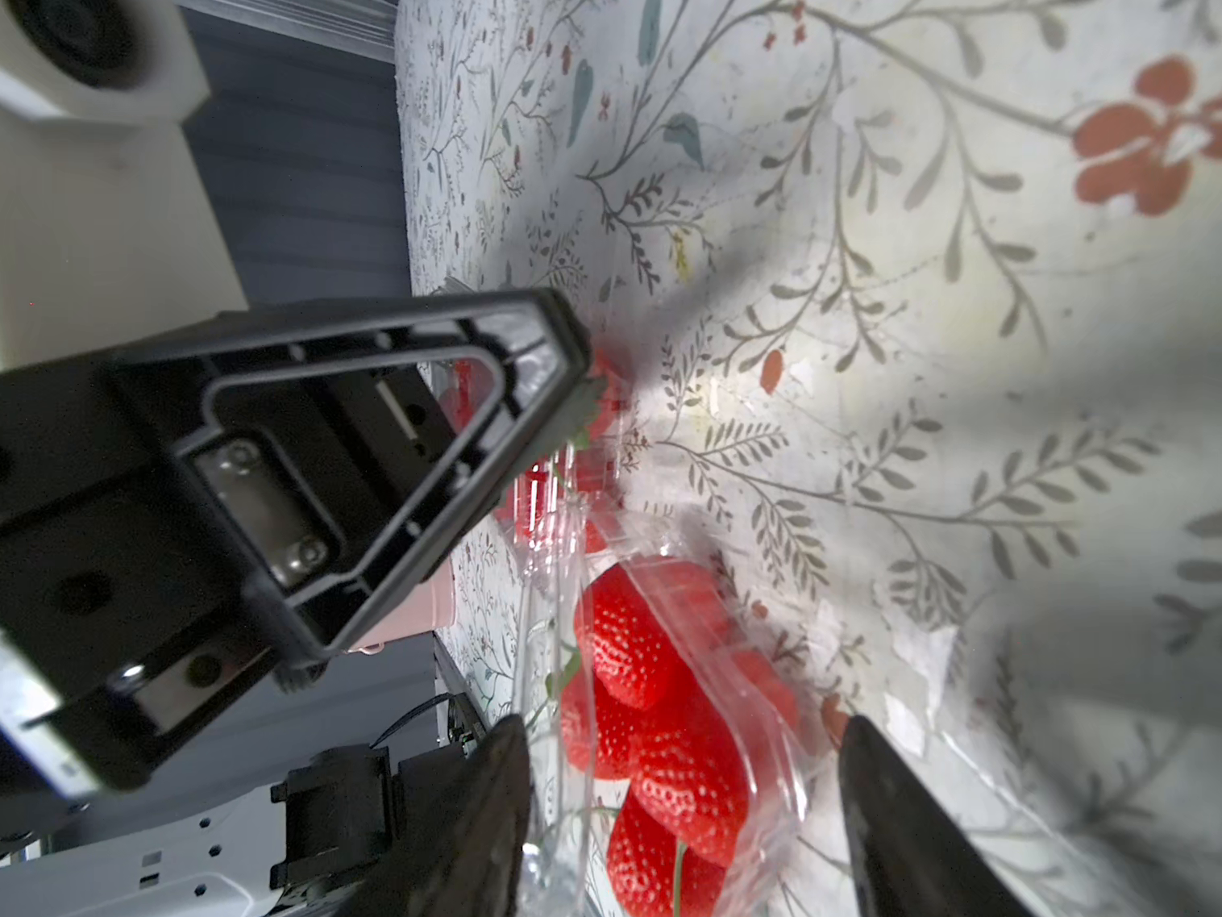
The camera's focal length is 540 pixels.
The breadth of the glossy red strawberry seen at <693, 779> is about 3 centimetres.
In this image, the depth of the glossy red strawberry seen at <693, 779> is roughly 13 centimetres.
